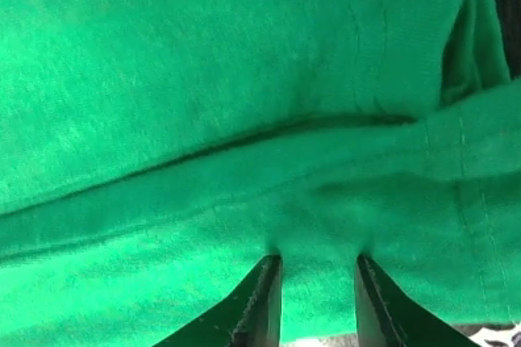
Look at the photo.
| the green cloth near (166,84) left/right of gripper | left |
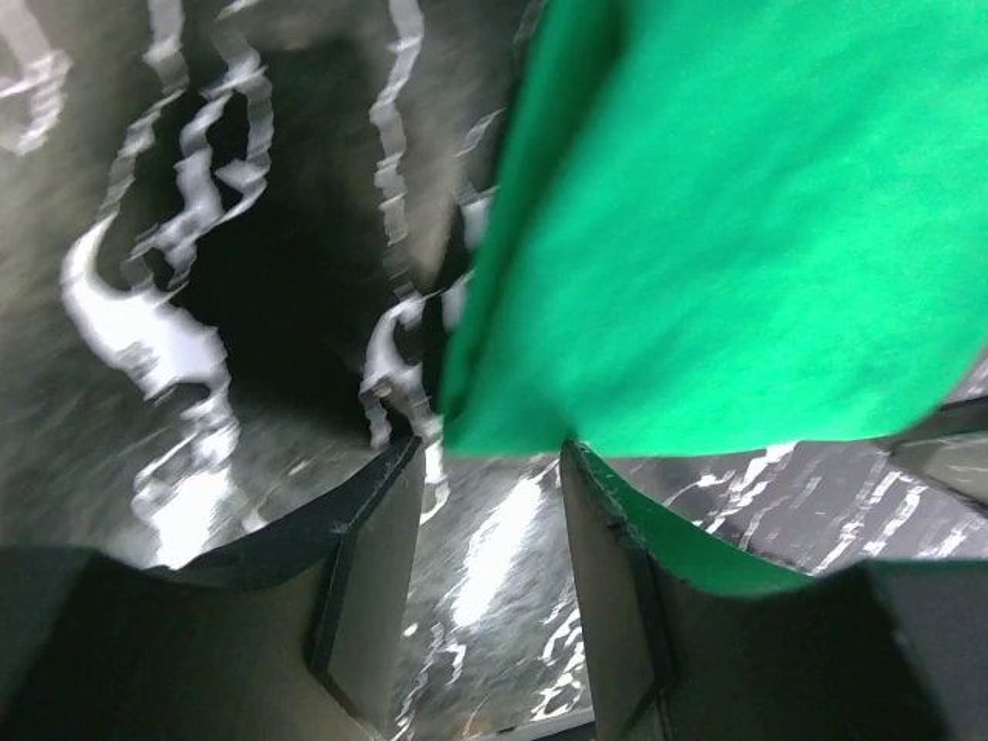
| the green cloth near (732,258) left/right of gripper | right |
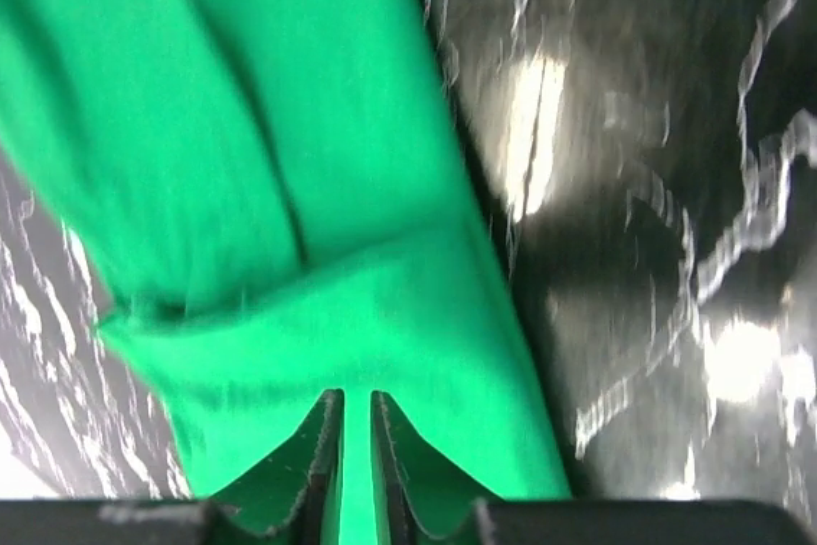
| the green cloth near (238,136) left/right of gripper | left |
